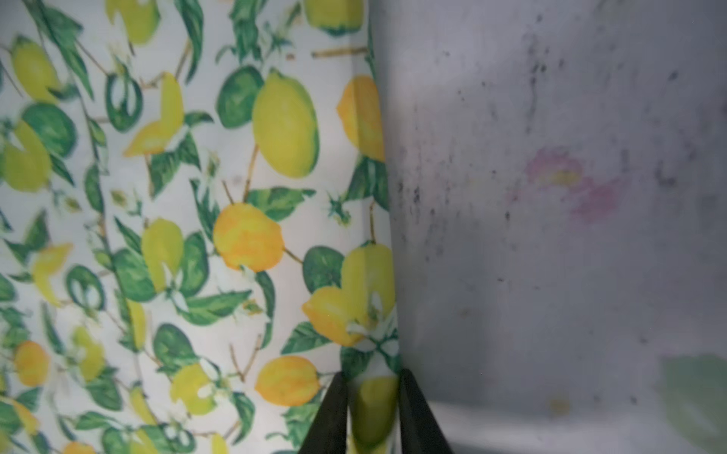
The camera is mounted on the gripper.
the spot at (348, 347) distance from viewpoint (centimetres) = 8.9
viewer distance to the spot at (159, 355) (centimetres) = 11.0
camera-nearest of the spot at (661, 155) and the spot at (158, 279) = spot at (661, 155)
the spot at (254, 338) camera depth (centimetres) = 9.8
the spot at (347, 385) camera range (centimetres) = 8.5
the spot at (332, 247) camera depth (centimetres) = 8.6
true distance the spot at (254, 338) to the spot at (159, 355) (centimetres) = 5.0
